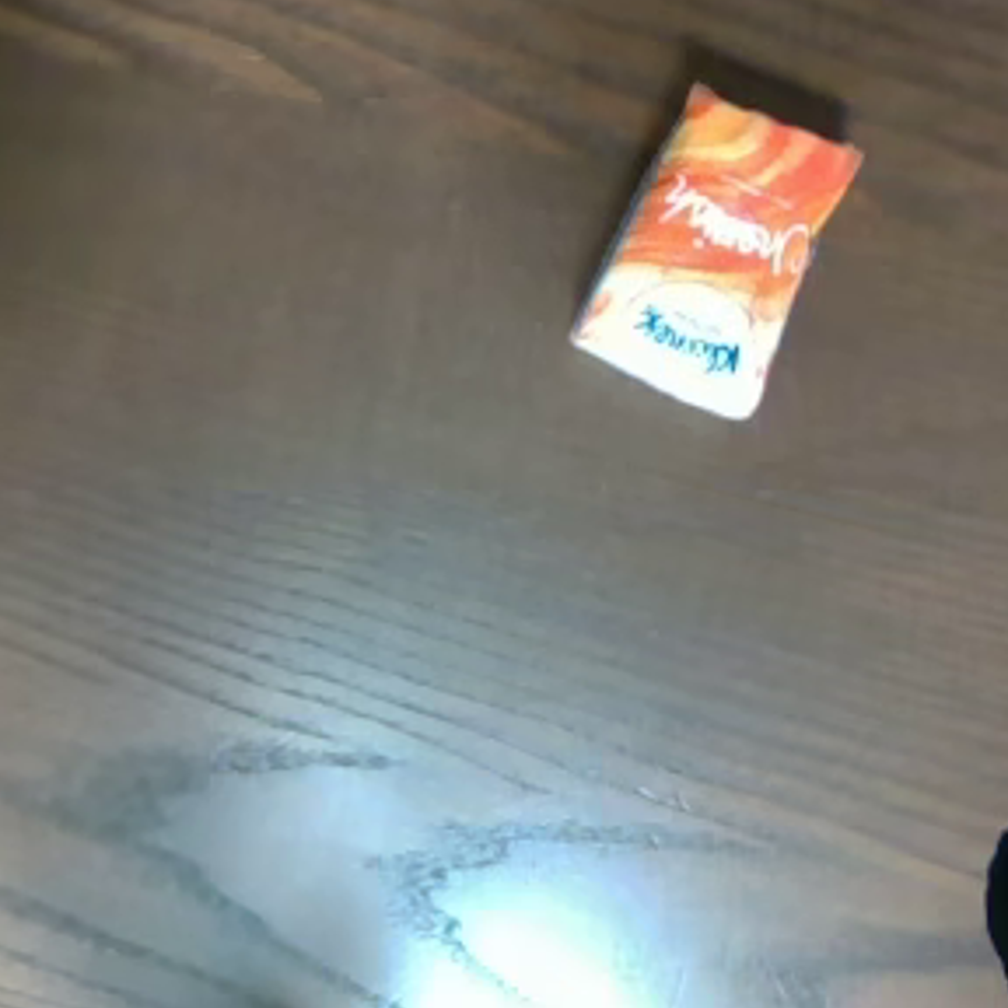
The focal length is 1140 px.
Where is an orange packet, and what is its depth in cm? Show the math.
Position in the image: (750, 180)
Edge pixels: (658, 386), (771, 119)
Size in pixels = √((771 - 658)² + (386 - 119)²) = 290 px
Physical size ≈ 7.3 cm
Distance from the camera = focal length · physical size / size in pixels = 1140 · 7.3 / 290 = 28.7 cm
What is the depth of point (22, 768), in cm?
34.2
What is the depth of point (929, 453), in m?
0.315
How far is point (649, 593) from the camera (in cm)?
32.3
